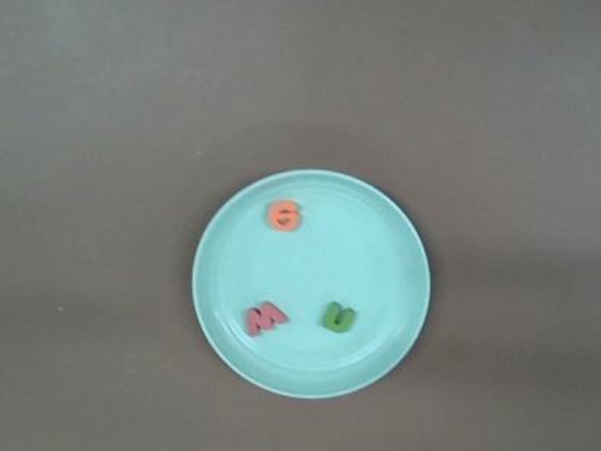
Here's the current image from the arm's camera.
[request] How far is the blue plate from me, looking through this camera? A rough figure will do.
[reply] 0.48 meters
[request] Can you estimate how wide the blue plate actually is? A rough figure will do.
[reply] 0.20 meters
